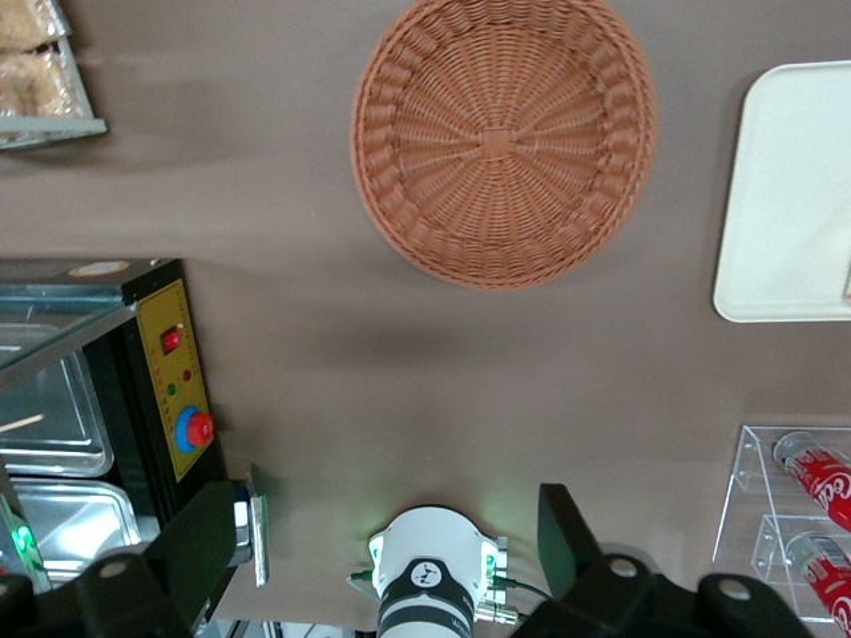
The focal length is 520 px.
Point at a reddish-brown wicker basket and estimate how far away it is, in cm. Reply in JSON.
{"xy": [503, 126], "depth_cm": 52.8}
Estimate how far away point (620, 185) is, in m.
0.508
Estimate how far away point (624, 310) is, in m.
0.601
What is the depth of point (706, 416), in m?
0.643
